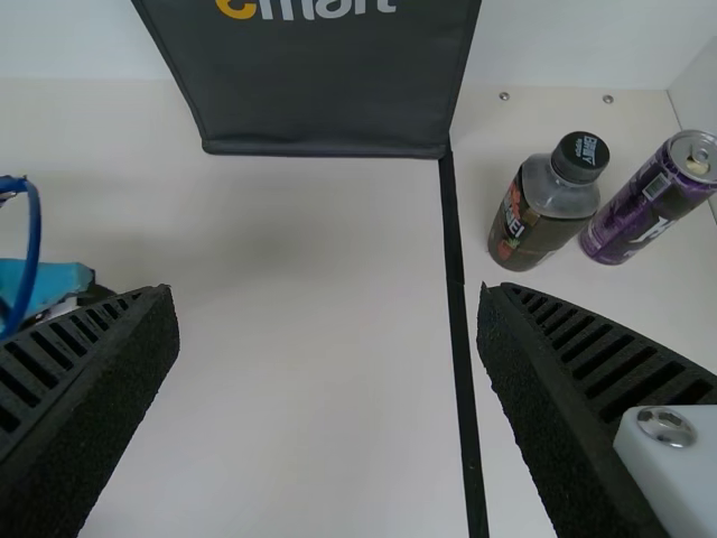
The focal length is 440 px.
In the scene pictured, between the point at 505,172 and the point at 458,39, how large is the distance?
186mm

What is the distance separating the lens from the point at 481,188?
0.530m

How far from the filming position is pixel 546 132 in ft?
1.874

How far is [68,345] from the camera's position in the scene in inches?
3.36

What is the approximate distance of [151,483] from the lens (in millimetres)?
386

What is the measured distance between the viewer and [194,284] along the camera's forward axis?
469 millimetres

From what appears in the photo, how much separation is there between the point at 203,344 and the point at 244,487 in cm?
14.0

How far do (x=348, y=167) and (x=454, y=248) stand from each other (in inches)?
6.38

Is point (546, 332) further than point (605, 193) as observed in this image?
No

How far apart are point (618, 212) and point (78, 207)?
589mm

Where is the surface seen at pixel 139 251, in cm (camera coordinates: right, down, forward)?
(-24.3, -1.9, 48.4)

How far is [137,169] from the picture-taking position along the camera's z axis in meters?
0.531

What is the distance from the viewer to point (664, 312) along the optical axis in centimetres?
46.6

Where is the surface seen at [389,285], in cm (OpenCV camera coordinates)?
(3.2, 1.8, 47.4)

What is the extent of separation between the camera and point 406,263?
1.590ft

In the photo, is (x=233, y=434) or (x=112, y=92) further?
(x=112, y=92)

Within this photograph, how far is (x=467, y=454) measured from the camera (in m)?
0.402

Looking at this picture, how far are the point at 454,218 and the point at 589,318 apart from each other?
43.0 cm

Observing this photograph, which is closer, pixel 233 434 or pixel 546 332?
pixel 546 332

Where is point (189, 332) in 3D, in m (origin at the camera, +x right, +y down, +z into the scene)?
(-0.172, 0.065, 0.446)

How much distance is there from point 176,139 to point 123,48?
136 mm

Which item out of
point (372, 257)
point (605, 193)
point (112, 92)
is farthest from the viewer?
point (112, 92)

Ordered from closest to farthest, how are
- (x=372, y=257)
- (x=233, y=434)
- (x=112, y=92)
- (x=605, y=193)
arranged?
(x=233, y=434) → (x=372, y=257) → (x=605, y=193) → (x=112, y=92)
